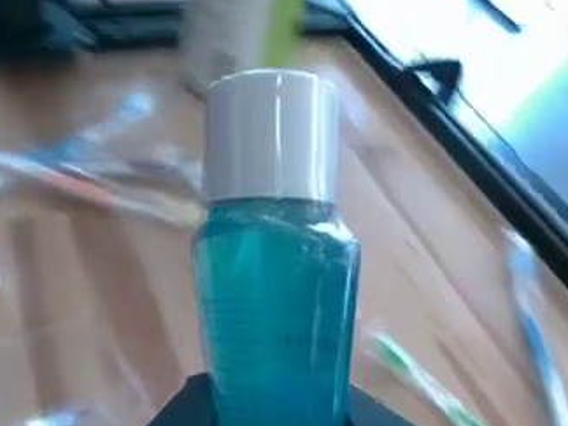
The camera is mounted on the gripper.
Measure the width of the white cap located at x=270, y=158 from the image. I'd say 21 millimeters.
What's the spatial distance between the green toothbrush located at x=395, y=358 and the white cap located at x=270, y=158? About 312 millimeters.
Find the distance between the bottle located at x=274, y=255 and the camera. 84 millimeters from the camera.
